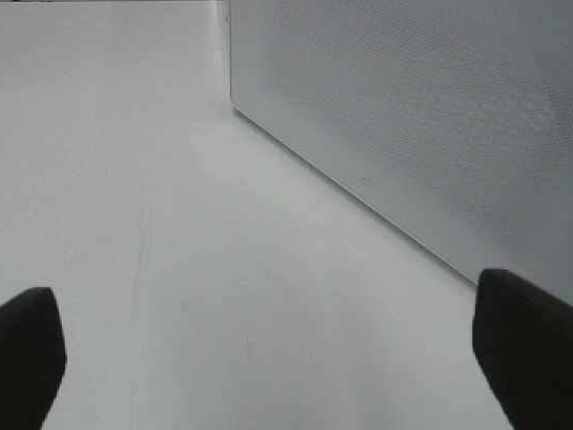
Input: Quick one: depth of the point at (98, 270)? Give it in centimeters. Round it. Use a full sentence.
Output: The point at (98, 270) appears at a camera distance of 43 centimeters.
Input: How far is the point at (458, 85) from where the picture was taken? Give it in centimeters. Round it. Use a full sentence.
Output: The camera is separated from the point at (458, 85) by 34 centimeters.
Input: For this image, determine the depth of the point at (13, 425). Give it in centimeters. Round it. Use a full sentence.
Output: From where the picture was taken, the point at (13, 425) is about 10 centimeters away.
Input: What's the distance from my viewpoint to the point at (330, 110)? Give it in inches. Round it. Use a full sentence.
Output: From where the picture was taken, the point at (330, 110) is about 17 inches away.
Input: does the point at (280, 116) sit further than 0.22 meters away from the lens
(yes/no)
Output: yes
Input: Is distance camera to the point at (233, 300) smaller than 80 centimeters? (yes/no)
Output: yes
